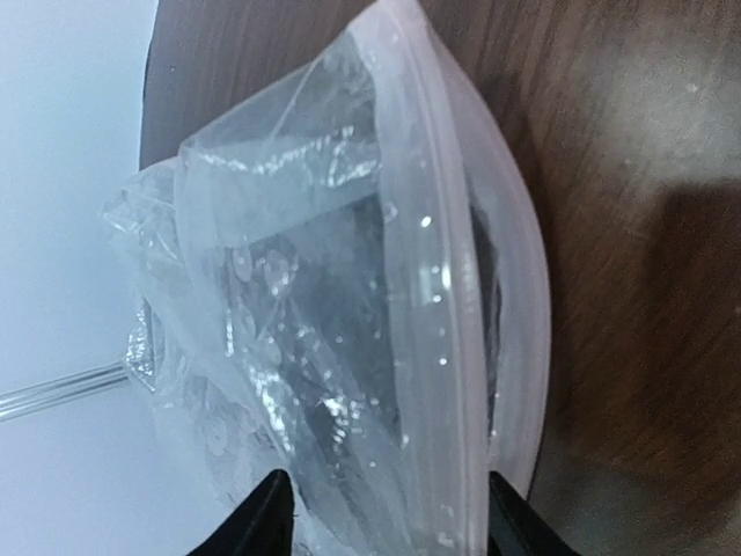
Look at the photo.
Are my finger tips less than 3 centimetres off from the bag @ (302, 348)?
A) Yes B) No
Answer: B
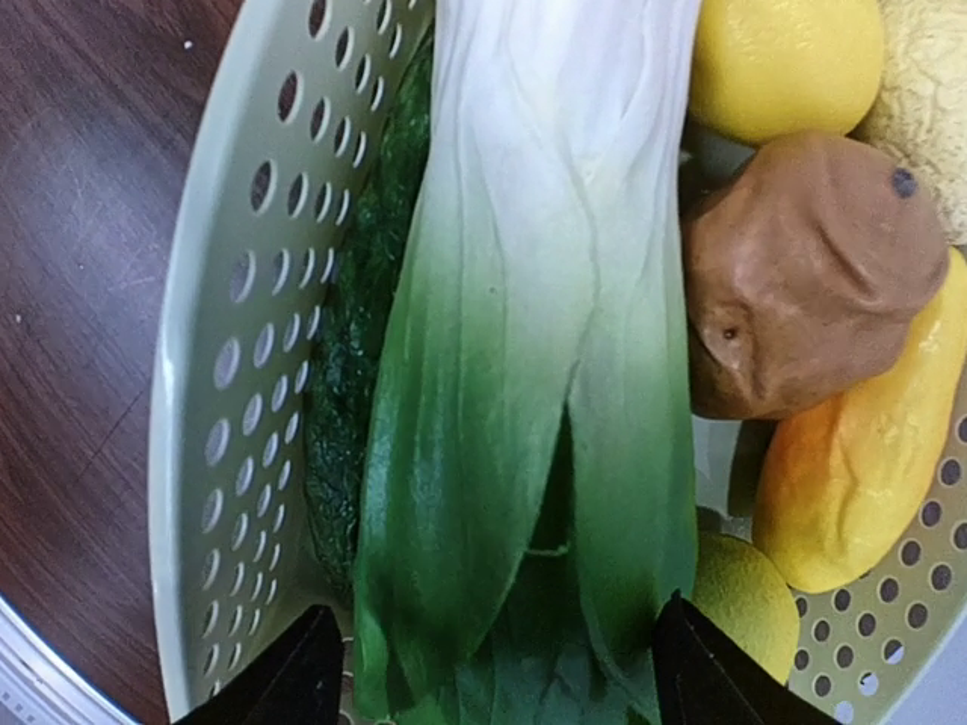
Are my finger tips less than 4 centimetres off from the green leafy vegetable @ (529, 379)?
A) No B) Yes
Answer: A
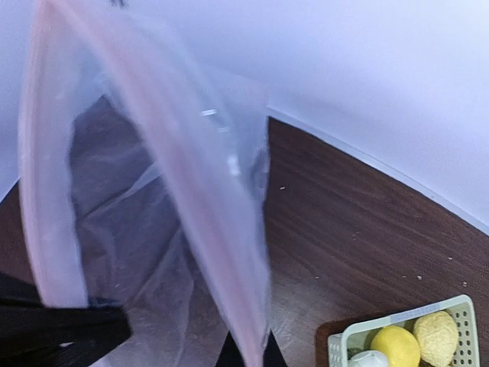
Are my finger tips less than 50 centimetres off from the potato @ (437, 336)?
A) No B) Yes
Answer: B
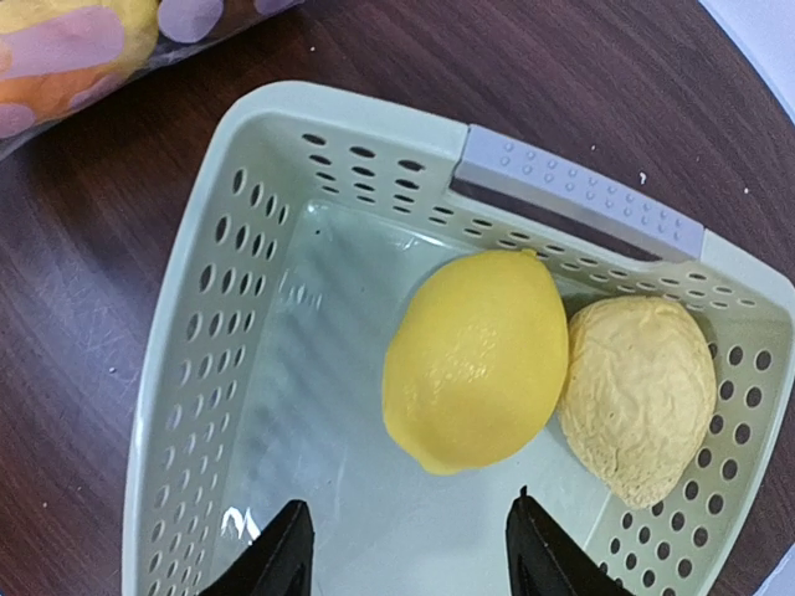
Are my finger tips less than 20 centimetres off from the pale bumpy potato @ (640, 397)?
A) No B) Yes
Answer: B
